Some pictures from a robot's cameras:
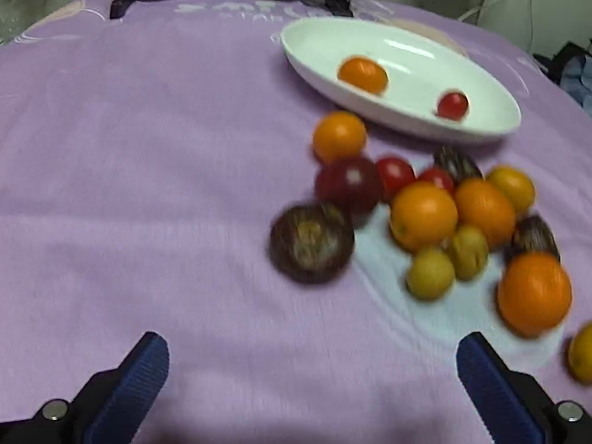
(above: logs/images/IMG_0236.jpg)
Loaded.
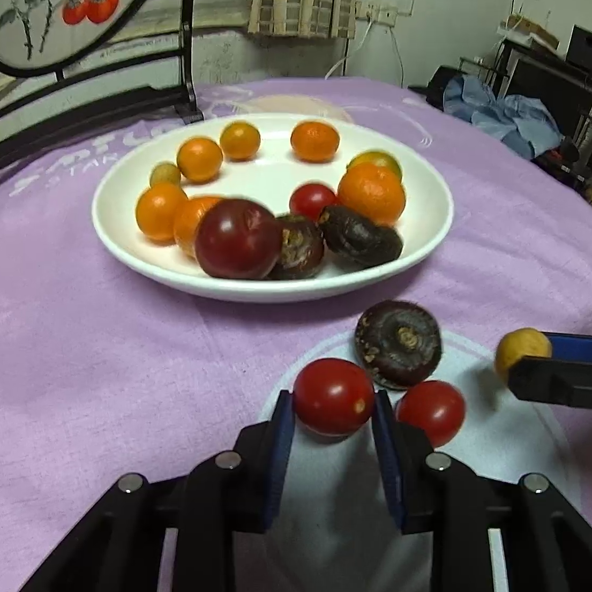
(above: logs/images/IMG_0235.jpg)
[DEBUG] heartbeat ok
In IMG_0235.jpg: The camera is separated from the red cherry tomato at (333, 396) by 108 mm.
